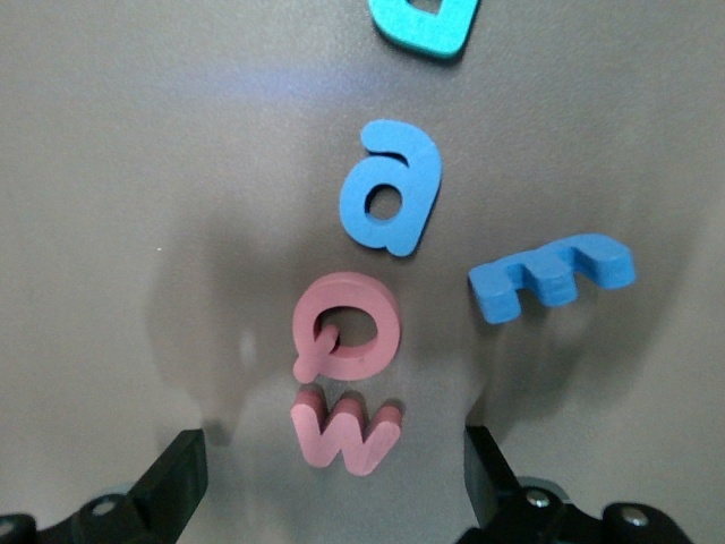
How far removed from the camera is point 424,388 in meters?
0.139

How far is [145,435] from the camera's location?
0.155 meters

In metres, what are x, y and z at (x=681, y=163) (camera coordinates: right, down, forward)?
(0.081, -0.028, 0.112)

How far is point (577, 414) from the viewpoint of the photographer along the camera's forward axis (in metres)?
0.137

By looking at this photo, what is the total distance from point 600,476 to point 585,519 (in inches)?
1.97

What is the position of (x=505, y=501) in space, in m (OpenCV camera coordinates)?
(0.035, 0.057, 0.109)

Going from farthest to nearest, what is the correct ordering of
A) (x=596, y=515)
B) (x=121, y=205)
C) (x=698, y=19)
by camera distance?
(x=596, y=515) → (x=121, y=205) → (x=698, y=19)

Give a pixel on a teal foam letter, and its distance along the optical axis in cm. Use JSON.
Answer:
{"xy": [423, 20], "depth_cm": 10.0}

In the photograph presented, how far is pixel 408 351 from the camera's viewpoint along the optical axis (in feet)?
0.445

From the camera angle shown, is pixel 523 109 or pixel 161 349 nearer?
pixel 523 109

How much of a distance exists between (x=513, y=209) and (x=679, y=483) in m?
0.109

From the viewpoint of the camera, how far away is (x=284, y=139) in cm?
11.8

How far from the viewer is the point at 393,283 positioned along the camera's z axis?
0.129 m

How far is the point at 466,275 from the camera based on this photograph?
0.126 m

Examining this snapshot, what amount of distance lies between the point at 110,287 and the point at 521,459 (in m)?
0.144

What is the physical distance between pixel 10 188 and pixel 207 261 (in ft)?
0.203

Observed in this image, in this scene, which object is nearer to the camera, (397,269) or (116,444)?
(397,269)

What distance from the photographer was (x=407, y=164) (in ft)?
0.370
